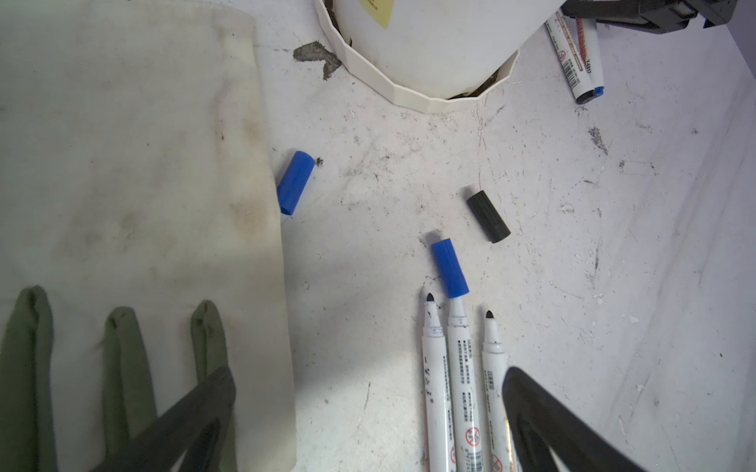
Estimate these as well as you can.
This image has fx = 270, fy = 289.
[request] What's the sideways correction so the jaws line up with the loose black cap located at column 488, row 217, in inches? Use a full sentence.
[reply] The sideways correction needed to align the end effector with the loose black cap located at column 488, row 217 is 3.2 in right.
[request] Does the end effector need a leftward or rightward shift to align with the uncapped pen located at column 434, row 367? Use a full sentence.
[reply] Horizontally, the uncapped pen located at column 434, row 367 is offset from the gripper to the right.
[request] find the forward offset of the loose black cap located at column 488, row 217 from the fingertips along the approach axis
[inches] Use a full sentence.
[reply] In the pointing direction, the distance still to close between the jaws and the loose black cap located at column 488, row 217 is 4.1 in.
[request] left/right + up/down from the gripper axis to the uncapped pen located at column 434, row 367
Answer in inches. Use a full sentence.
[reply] The in-plane displacement from the gripper axis to the uncapped pen located at column 434, row 367 amounts to 1.5 in right and 1.7 in down.
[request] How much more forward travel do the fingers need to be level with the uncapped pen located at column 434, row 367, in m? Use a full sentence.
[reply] Measured along the approach axis, the fingertips are short of the uncapped pen located at column 434, row 367 by 0.040 m.
